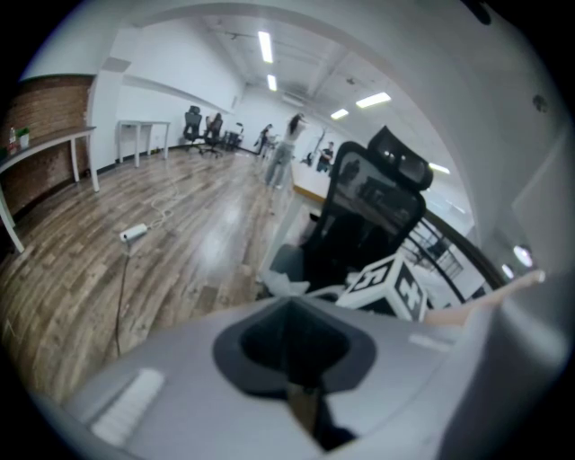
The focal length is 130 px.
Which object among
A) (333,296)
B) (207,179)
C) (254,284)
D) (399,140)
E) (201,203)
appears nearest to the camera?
(333,296)

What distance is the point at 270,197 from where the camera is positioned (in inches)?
90.46

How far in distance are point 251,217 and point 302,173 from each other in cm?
95.6

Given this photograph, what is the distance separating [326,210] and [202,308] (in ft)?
2.784

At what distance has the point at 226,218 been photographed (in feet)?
4.526

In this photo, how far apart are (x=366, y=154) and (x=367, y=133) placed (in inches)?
231.54

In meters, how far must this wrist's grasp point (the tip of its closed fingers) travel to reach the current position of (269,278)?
0.162

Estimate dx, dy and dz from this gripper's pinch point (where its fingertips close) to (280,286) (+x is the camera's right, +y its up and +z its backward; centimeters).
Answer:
(-2.3, -5.1, -13.0)

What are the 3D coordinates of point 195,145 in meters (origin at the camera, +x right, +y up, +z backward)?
(-2.661, 2.438, -3.010)

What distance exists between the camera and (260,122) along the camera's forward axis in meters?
4.437

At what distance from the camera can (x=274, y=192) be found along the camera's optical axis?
252.9cm

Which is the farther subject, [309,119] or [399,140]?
[309,119]

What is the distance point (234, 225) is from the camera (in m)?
1.331

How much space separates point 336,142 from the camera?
4702 millimetres

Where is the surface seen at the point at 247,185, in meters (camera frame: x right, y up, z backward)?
(-0.749, 0.817, -2.327)

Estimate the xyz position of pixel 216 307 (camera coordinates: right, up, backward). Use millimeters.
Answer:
(-428, -463, -684)

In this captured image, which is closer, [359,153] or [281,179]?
[359,153]

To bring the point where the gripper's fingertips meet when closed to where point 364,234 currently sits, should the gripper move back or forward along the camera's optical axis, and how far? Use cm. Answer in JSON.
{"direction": "forward", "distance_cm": 42.6}

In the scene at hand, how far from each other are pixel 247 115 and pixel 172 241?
5.810m

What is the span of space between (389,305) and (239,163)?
13.625ft

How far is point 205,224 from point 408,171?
1525 mm

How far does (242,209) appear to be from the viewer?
1634mm

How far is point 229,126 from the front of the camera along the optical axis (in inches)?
174.09

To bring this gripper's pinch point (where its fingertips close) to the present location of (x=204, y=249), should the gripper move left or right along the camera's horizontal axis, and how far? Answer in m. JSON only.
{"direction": "left", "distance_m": 0.680}

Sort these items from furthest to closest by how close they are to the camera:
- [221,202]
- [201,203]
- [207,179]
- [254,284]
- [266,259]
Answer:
[207,179], [221,202], [201,203], [254,284], [266,259]

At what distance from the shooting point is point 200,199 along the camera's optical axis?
1.454m

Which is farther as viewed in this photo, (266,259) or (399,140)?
(266,259)
